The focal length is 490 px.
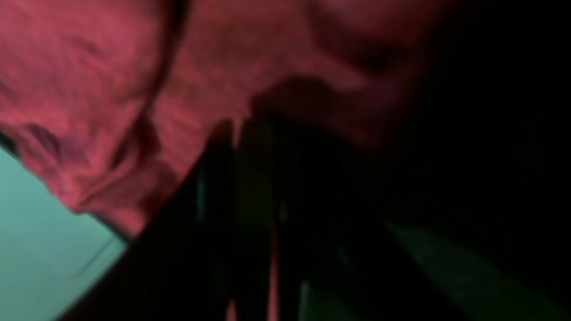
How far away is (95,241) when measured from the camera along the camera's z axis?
2.340 feet

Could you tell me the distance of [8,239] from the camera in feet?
2.316

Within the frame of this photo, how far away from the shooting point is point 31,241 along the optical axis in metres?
0.707

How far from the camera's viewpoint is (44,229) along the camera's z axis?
0.716 metres

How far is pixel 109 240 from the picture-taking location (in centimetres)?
71.4
